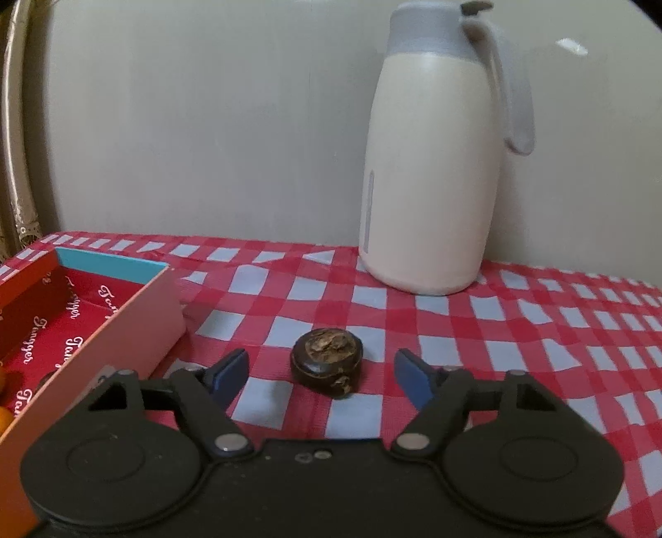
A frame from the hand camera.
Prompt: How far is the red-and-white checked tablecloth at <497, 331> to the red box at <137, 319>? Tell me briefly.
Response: Approximately 10 in.

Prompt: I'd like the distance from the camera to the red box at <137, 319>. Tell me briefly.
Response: 6 in from the camera.

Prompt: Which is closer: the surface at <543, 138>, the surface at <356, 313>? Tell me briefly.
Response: The surface at <356, 313> is in front.

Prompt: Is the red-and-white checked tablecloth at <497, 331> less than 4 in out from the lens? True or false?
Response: False.

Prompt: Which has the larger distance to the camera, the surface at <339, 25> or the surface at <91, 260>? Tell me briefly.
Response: That's the surface at <339, 25>.

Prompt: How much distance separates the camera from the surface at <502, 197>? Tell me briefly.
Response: The depth is 13 in.

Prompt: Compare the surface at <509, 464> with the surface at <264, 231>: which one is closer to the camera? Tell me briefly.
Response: The closer one is the surface at <509, 464>.

